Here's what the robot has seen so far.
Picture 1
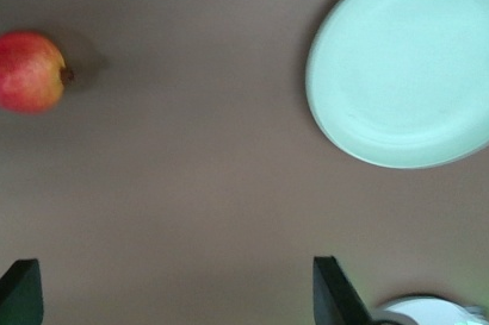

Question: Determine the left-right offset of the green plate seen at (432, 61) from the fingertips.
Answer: 237 mm to the right.

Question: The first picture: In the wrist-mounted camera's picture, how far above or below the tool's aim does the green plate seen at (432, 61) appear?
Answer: 62 mm up.

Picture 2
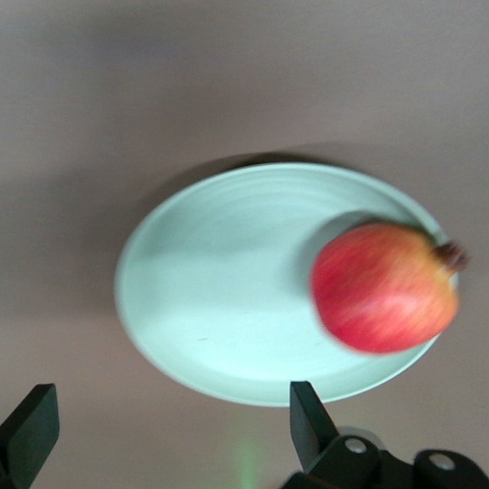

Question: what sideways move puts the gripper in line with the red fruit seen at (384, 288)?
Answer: 99 mm to the right.

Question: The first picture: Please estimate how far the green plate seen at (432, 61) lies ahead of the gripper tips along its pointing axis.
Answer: ~300 mm.

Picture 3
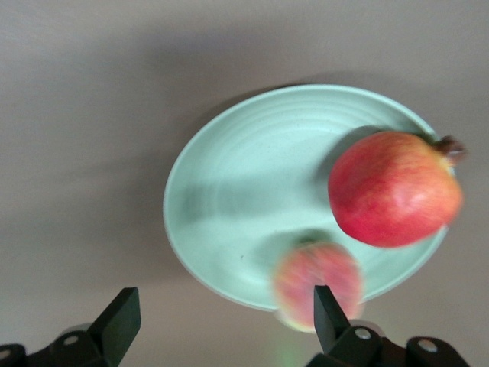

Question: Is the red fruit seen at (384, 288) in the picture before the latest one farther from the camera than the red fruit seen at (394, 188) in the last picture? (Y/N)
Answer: Y.

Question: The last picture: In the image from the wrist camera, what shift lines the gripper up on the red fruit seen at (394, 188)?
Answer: 89 mm to the right, then 58 mm up.

